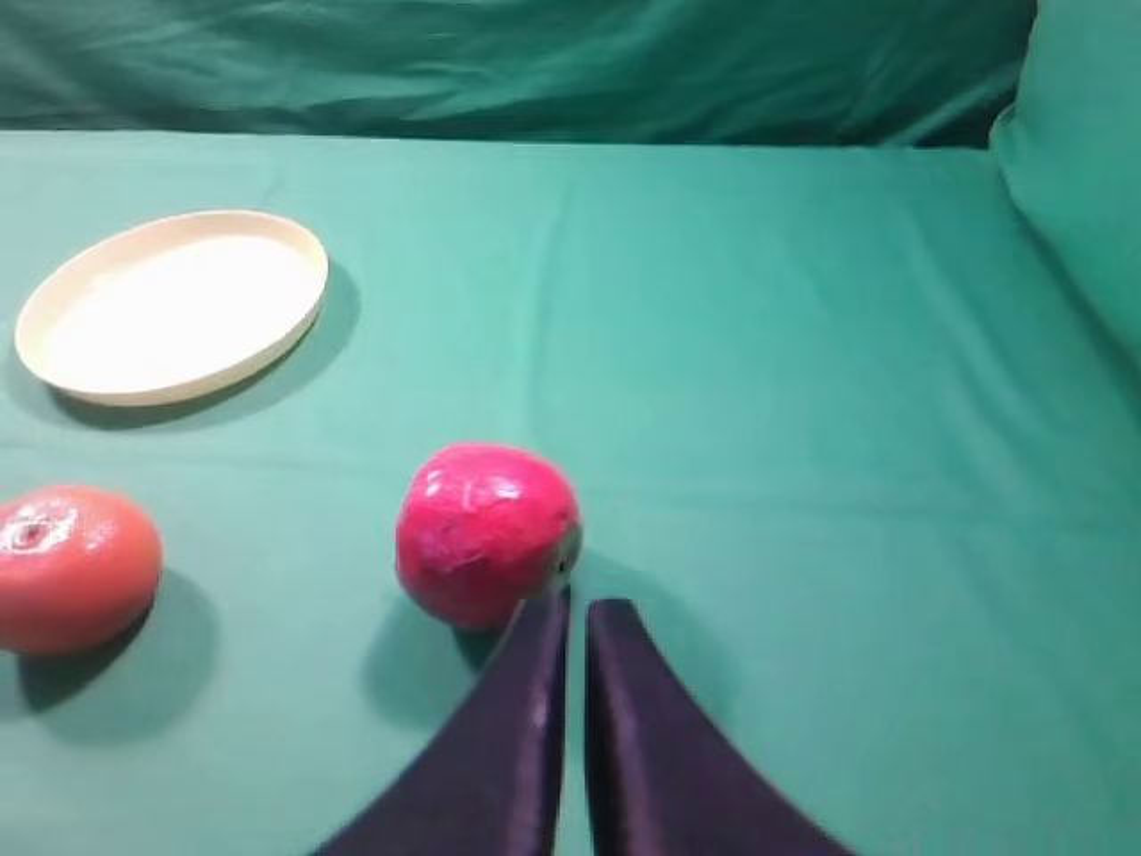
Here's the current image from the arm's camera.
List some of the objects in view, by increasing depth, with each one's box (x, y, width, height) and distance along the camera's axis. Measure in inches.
red tomato: [396, 444, 185, 186], 13.5 in
red tomato: [0, 487, 162, 167], 14.8 in
beige plate: [16, 210, 312, 197], 22.7 in

